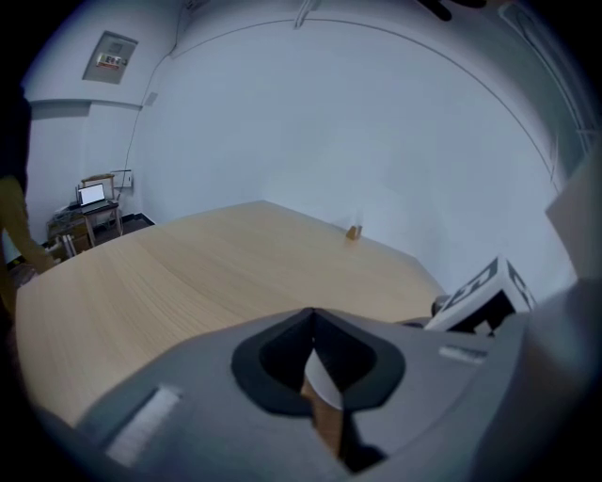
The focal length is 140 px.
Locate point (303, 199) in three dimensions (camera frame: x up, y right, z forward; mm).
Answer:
(226, -9, 767)

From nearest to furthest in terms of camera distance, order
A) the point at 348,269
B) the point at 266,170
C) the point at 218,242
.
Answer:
the point at 218,242
the point at 348,269
the point at 266,170

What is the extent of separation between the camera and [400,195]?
645 mm

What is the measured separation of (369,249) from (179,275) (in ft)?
2.152

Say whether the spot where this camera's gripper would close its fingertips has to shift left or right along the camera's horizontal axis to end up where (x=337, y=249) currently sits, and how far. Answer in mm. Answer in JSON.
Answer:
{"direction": "right", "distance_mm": 107}

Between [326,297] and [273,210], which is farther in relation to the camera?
[273,210]

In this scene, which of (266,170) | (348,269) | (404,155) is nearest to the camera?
(348,269)

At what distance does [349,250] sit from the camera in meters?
0.523

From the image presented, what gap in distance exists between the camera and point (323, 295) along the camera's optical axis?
283 millimetres

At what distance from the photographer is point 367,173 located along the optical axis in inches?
25.60

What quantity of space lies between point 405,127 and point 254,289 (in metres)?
0.937

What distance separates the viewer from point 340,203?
73.4 centimetres

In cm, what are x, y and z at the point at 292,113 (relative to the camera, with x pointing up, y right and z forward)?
(67.8, -6.9, 61.1)

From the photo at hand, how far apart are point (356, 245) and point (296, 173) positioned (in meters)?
0.485

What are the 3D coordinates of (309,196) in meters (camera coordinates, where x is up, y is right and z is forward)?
(0.239, 0.027, 0.755)

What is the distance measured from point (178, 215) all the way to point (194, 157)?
1.774 ft

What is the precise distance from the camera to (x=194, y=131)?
727 millimetres

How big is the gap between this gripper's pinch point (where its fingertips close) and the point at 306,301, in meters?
0.159

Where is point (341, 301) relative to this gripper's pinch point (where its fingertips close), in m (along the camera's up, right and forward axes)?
(-0.076, 0.069, 0.169)

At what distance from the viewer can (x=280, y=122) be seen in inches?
25.18

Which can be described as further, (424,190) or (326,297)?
(424,190)

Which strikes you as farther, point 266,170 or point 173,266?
point 266,170

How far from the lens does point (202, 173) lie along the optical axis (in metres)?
0.832

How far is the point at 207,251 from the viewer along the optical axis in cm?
28.2

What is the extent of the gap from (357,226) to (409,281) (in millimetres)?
361

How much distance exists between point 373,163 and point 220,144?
0.930 meters

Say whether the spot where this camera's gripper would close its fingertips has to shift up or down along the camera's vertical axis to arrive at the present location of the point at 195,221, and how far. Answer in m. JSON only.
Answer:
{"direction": "up", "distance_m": 0.109}
